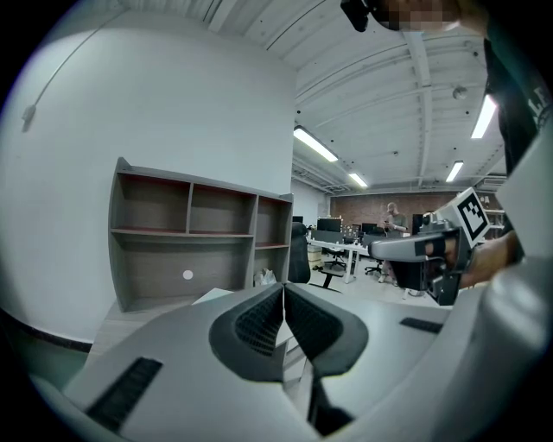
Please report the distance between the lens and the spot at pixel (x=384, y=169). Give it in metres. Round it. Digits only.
3.2
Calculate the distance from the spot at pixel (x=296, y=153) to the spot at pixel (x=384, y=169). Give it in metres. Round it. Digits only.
2.8
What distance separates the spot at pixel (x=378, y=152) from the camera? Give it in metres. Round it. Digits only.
2.5
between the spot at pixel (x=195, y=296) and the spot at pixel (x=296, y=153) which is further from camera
spot at pixel (x=296, y=153)
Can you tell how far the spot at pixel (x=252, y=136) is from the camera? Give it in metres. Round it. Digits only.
0.8
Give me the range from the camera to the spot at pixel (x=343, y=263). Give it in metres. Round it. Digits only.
3.3
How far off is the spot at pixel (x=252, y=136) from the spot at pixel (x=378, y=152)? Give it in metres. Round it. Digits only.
3.3
